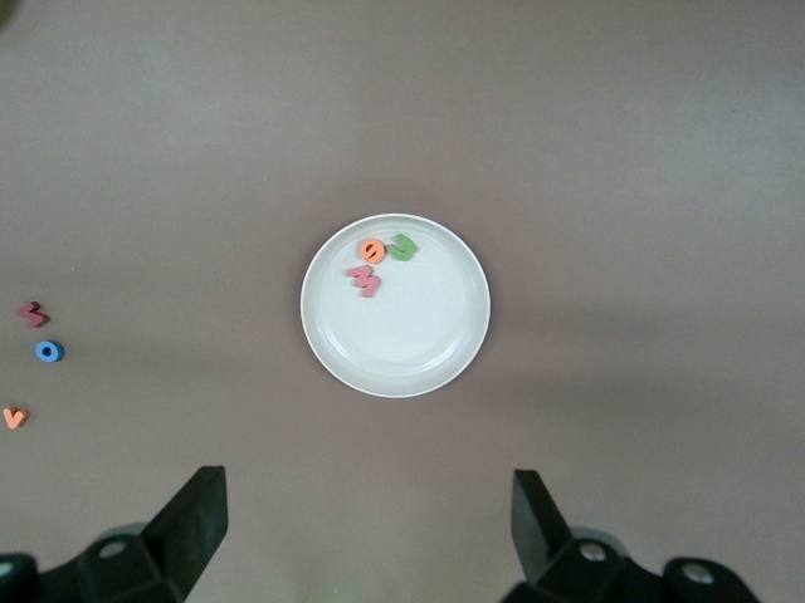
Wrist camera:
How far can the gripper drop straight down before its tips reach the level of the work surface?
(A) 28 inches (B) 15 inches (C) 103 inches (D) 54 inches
B
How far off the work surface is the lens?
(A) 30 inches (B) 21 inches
B
